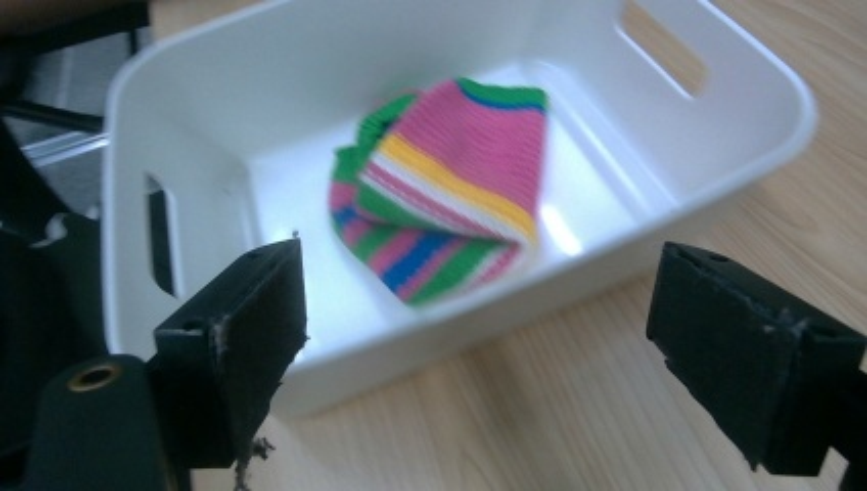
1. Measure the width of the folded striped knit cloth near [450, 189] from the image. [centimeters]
About 12.7 centimeters across.
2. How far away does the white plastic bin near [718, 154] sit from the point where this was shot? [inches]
It's about 9.2 inches away.
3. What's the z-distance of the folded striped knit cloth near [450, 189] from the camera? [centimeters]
About 24.3 centimeters from the camera.
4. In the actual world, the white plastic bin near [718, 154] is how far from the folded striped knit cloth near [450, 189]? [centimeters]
I'd say 14.3 centimeters.
